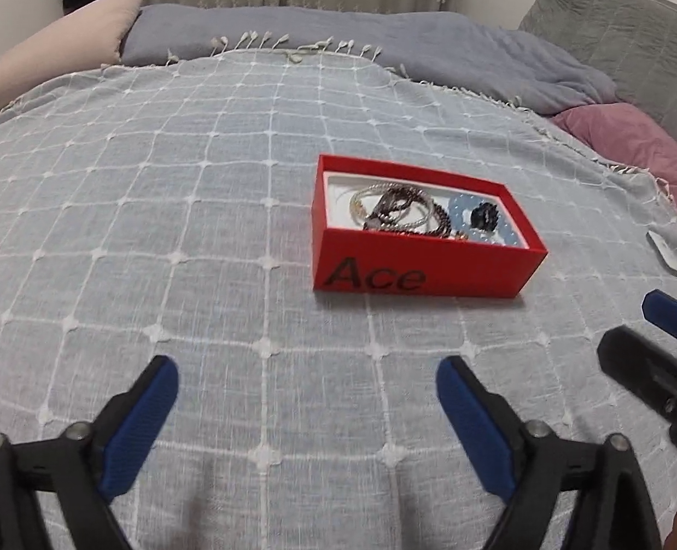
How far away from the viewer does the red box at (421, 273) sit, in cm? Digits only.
23.1

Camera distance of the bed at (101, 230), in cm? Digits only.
24.0

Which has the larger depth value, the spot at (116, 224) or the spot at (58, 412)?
spot at (116, 224)

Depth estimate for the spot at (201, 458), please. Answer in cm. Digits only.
15.0

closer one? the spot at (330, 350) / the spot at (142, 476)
spot at (142, 476)

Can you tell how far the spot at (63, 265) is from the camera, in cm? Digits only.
20.9

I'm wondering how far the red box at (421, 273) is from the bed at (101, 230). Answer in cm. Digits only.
26.7

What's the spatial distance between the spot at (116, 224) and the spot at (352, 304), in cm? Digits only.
21.4

